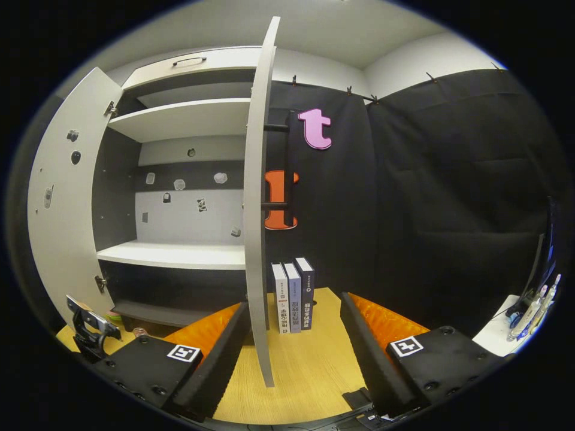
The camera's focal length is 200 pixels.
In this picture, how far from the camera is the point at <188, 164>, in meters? 0.538 meters
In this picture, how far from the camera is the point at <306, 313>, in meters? 0.486 meters
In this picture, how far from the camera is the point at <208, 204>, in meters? 0.554 meters
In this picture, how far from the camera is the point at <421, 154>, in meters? 0.695 meters
